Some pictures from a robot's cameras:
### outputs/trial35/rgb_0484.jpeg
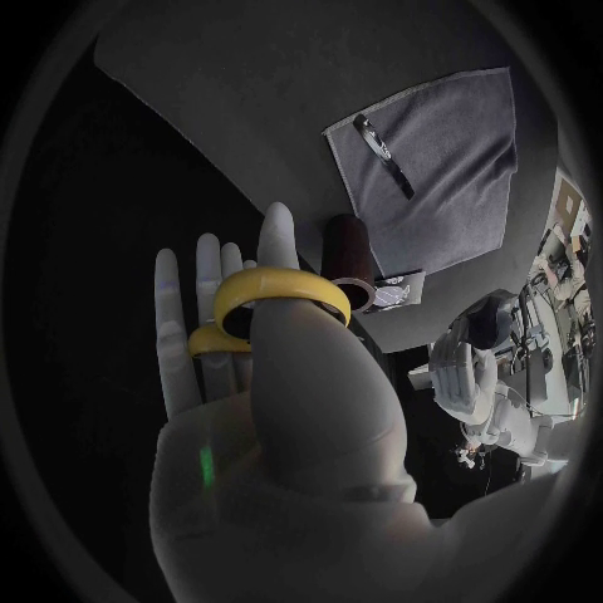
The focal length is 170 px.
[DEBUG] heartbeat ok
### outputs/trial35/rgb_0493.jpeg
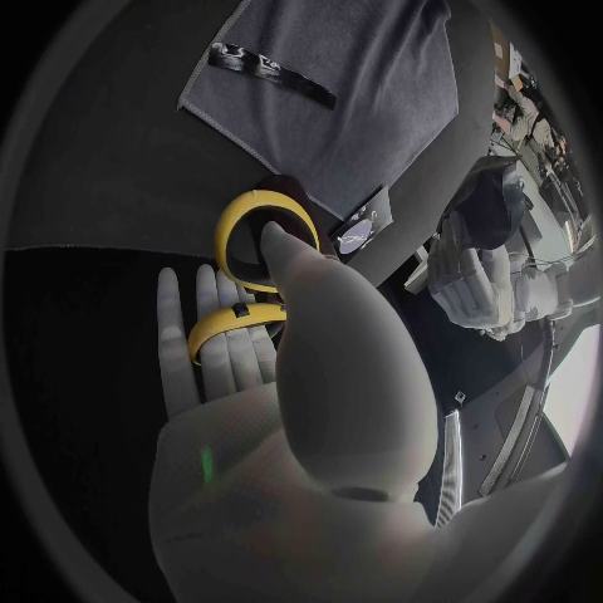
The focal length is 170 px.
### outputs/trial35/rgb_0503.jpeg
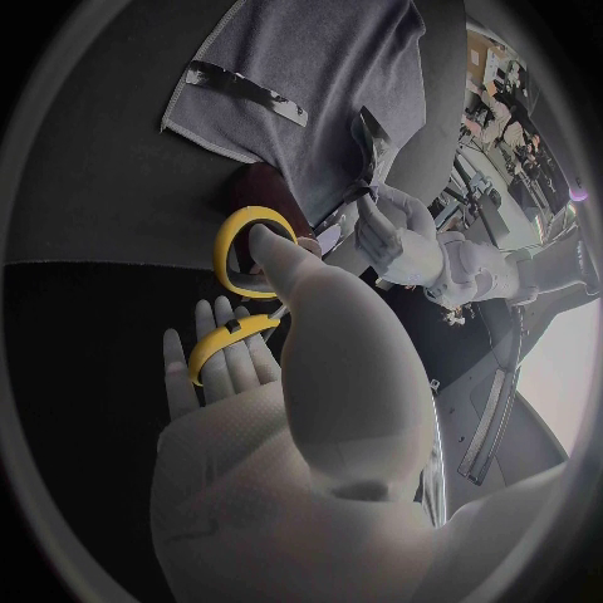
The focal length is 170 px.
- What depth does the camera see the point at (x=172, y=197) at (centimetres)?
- 14.3 cm.
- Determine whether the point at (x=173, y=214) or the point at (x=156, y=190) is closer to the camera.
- The point at (x=156, y=190).
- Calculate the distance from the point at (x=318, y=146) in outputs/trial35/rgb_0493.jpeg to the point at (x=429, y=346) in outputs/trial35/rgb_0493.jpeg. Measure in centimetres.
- 222.2 cm.
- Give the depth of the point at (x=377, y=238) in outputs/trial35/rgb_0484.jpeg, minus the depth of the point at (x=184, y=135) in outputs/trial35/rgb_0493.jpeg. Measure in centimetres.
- 17.8 cm.
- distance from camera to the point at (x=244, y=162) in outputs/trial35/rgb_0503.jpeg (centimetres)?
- 16.3 cm.
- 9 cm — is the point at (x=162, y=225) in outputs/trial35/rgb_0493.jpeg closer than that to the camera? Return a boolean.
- False
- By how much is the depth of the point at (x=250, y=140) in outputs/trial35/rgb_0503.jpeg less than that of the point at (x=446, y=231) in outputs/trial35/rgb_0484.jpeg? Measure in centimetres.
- 8.9 cm.
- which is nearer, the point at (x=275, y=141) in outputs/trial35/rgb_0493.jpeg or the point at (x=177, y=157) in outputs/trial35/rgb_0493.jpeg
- The point at (x=177, y=157) in outputs/trial35/rgb_0493.jpeg.
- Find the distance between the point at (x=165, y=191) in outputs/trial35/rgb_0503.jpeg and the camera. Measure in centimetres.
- 13.3 cm.
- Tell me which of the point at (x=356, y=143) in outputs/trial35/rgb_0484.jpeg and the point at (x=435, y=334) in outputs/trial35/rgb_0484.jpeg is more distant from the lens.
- The point at (x=435, y=334) in outputs/trial35/rgb_0484.jpeg.
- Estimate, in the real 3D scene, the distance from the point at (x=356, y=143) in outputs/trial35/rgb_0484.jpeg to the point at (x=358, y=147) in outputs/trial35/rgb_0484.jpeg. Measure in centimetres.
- 0.5 cm.
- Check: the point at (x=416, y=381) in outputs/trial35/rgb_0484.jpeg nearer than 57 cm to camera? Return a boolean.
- False
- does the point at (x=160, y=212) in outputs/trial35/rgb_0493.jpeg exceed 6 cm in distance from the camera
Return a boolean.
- True
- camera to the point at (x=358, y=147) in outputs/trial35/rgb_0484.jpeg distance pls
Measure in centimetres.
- 17.8 cm.
